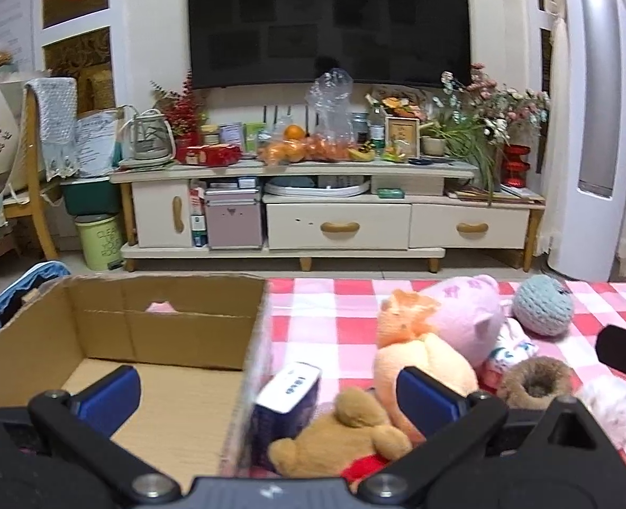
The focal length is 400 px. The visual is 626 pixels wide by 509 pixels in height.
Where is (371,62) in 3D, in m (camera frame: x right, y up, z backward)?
(0.230, 0.713, -1.340)

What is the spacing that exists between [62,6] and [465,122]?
1.763 meters

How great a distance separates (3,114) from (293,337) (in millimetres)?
1273

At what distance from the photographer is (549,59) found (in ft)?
4.203

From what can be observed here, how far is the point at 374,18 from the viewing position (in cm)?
127.2

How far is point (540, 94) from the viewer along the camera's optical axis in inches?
49.04

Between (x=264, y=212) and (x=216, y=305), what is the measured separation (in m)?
1.068

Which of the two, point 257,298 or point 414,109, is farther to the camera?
point 414,109

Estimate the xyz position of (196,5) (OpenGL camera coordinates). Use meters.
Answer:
(-0.412, 0.959, -1.241)

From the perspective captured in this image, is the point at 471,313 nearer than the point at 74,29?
Yes

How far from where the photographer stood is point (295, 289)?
1.569 ft

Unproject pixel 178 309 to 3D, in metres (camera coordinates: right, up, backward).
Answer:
(-0.112, -0.045, -0.313)

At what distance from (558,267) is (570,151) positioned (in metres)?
0.444

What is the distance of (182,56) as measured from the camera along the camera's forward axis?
1.355 meters

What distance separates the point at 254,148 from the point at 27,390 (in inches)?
48.65

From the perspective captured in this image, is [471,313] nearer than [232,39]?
Yes

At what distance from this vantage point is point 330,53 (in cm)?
132.8

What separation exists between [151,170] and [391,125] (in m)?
0.864

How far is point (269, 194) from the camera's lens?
1.329 meters

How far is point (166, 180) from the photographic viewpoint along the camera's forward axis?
127.6 cm

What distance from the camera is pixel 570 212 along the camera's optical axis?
1.250 metres

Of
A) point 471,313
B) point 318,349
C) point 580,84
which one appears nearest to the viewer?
point 471,313

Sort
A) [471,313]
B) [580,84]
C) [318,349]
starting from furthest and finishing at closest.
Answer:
[580,84] > [318,349] > [471,313]
